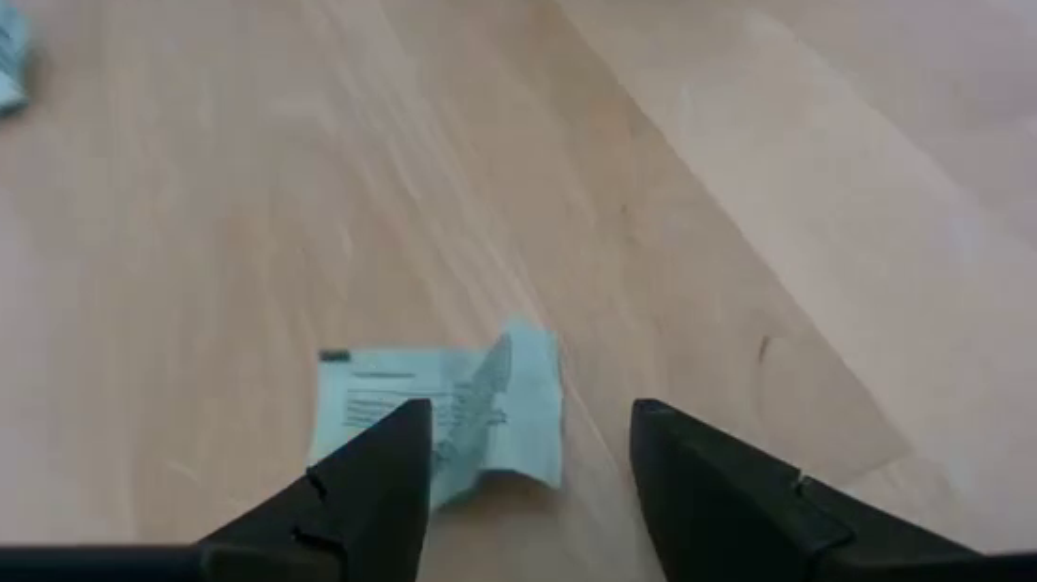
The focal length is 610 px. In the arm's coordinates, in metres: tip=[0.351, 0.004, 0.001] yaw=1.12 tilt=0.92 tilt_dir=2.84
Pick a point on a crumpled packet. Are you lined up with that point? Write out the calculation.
Crumpled packet: pixel (468, 413)
Spot straight below the gripper: (531, 426)
Offset right in the image ≈ -0.012 m
Offset up in the image ≈ 0.004 m
Image right, in the arm's axes = (cos(yaw), sin(yaw)) = (cos(1.12), sin(1.12)) = (0.436, 0.900)
Image up, in the arm's axes = (-sin(yaw), cos(yaw)) = (-0.900, 0.436)
Move = offset right × image right + offset up × image up = -0.012 × (0.436, 0.900) + 0.004 × (-0.900, 0.436) = (-0.009, -0.009) m
Target = tip + move = (0.351, 0.004) + (-0.009, -0.009) = (0.342, -0.005) m
Length of the move = √((-0.009)² + (-0.009)²) = 0.013 m
Lined up (within 0.02 m)? 0.013 < 0.02, so yes
